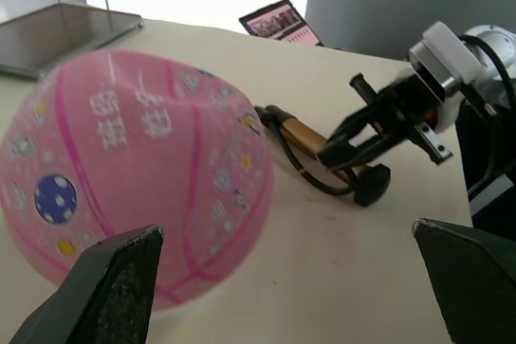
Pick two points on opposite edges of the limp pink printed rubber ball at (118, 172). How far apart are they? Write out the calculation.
Physical span ≈ 14.3 cm
Edges: (2, 143), (267, 211)
Apparent span = √((267 - 2)² + (211 - 143)²) = 274 px
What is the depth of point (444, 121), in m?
0.30
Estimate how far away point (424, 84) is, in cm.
27.8
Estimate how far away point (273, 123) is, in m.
0.44
